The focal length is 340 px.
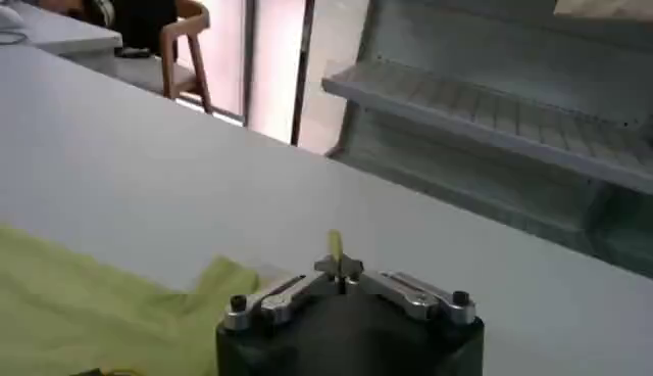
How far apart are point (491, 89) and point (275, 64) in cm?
103.5

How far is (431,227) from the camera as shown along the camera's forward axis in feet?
1.136

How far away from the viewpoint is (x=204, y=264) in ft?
0.850

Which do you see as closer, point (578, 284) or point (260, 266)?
point (260, 266)

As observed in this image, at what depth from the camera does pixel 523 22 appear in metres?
1.003

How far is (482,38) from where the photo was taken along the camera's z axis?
106.7 centimetres

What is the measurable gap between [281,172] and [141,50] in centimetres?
160.3

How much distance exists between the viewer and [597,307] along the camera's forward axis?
0.950ft

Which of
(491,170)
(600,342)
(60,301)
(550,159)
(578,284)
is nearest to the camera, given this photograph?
(60,301)

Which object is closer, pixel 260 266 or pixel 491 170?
pixel 260 266

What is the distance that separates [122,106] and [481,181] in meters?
1.133

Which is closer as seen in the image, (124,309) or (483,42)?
(124,309)

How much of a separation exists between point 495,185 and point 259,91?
49.13 inches

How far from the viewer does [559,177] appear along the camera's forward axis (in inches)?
43.75

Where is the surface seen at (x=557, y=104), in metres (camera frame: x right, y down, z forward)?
(0.718, -0.283, 1.059)

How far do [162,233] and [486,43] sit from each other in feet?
3.725

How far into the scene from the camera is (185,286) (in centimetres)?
23.9

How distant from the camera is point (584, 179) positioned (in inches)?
42.65

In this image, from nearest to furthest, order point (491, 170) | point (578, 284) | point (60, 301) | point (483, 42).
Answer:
1. point (60, 301)
2. point (578, 284)
3. point (483, 42)
4. point (491, 170)

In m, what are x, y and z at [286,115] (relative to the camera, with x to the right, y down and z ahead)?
(-0.235, -0.415, 1.792)

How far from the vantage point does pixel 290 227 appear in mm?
311

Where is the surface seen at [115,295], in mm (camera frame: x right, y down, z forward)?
(-143, 67, 223)

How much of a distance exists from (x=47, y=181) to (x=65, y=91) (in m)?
0.244
